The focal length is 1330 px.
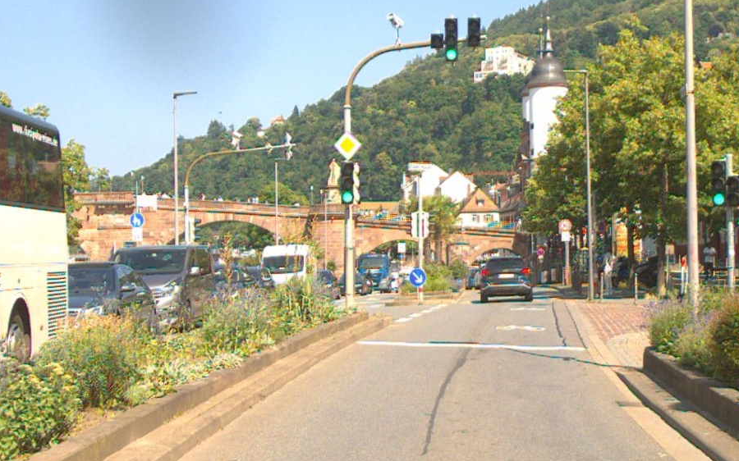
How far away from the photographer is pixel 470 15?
2665cm

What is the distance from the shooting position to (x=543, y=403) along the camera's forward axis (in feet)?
44.2

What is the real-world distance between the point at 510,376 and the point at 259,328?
331 cm

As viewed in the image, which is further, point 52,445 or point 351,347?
point 351,347

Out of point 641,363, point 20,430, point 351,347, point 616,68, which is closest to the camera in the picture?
point 20,430

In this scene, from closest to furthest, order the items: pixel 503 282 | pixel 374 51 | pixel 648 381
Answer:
pixel 648 381 < pixel 374 51 < pixel 503 282

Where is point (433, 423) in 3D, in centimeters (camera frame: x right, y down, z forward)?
(57, 165, 1187)

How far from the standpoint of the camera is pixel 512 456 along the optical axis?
9.95m

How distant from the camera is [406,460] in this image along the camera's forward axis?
32.1 feet

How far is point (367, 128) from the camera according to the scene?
89.6ft

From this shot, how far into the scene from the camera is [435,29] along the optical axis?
26.9m

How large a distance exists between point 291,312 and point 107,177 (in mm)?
20539

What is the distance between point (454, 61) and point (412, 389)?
1344cm

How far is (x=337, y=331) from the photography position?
22.0 metres

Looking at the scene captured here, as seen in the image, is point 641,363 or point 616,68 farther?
point 616,68

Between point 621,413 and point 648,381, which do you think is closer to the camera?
point 621,413

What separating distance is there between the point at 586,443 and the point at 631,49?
136ft

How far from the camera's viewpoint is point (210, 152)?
48.3 m

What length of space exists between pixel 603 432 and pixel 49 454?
16.0 ft

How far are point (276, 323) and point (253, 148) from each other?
3086 centimetres

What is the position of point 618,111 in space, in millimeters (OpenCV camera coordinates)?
(8583, -3925, 45533)

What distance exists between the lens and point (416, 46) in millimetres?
27252

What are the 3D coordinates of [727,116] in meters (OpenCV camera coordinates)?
(11.56, -3.48, 42.51)
